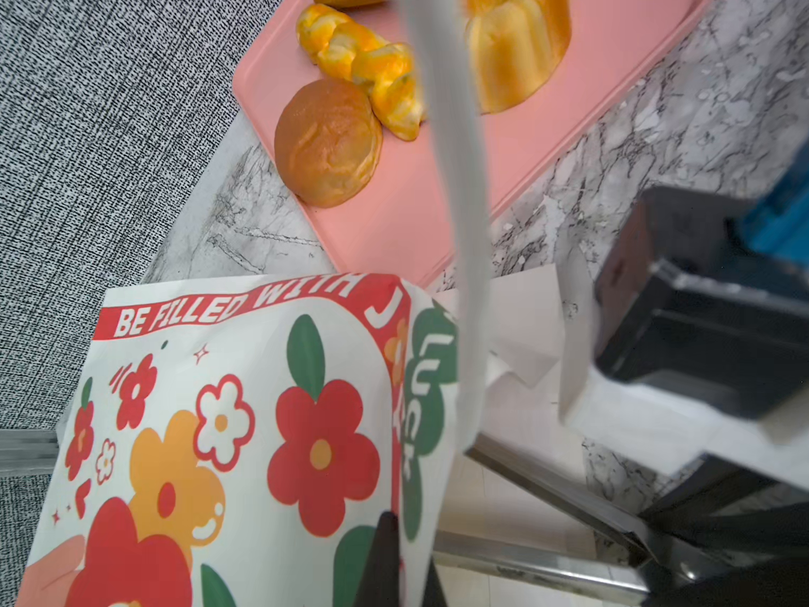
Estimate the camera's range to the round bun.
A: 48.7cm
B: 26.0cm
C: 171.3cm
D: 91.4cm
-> B
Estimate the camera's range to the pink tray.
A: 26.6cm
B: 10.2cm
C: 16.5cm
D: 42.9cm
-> A
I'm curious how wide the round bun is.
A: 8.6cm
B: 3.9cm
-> A
